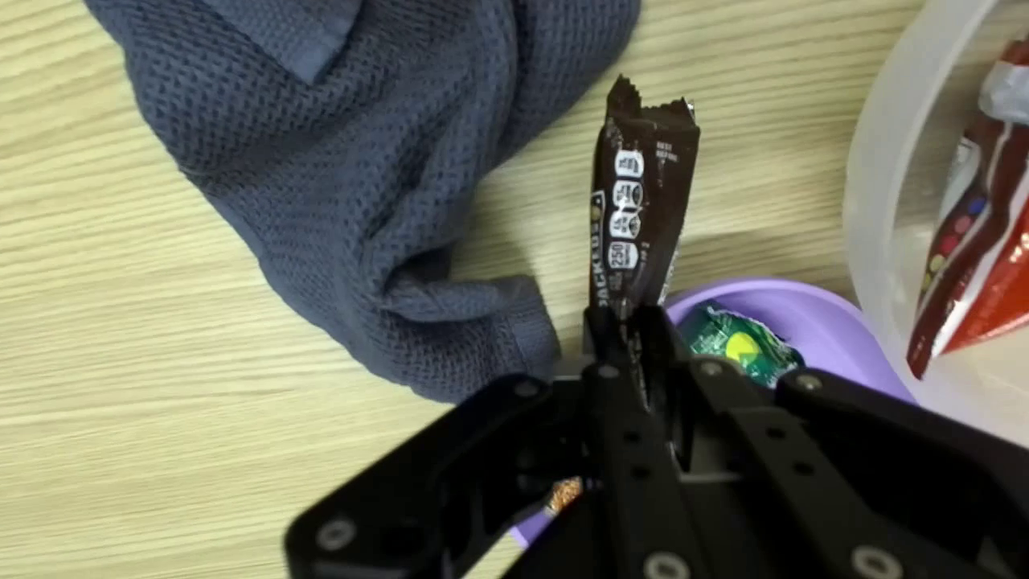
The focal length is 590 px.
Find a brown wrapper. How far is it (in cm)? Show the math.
Pixel: (645, 158)
Edge pixels: (593, 192), (686, 210)
Span in the image = √((686 - 593)² + (210 - 192)²) = 95 px
True span ≈ 2.8 cm
Depth = focal length · true span / span in the image = 590 · 2.8 / 95 = 17.4 cm
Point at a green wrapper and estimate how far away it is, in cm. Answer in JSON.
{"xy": [719, 332], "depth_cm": 24.9}
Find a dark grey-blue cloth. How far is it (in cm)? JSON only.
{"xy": [338, 109], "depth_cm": 22.4}
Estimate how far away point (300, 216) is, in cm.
23.5
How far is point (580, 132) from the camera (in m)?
0.24
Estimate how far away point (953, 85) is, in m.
0.22
